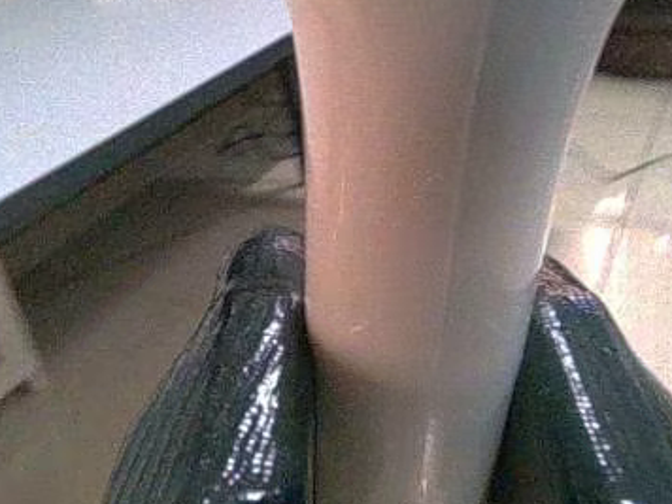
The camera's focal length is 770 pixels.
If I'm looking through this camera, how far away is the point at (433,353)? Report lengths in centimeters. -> ~6.7 centimeters.
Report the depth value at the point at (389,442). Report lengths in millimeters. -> ~74 millimeters.
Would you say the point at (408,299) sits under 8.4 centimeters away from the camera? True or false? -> True.
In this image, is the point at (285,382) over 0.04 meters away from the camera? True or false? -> True.
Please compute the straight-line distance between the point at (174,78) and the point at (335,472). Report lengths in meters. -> ~0.523 meters.
